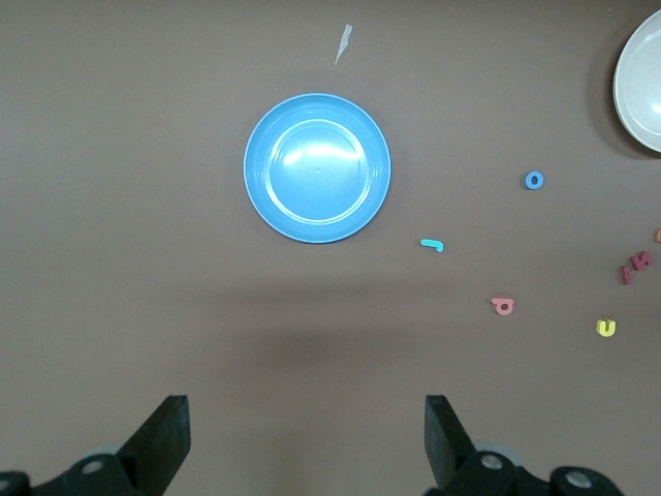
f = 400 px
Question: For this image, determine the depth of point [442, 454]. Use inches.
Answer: 4.9 inches

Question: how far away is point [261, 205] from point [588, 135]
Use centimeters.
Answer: 47.0 centimeters

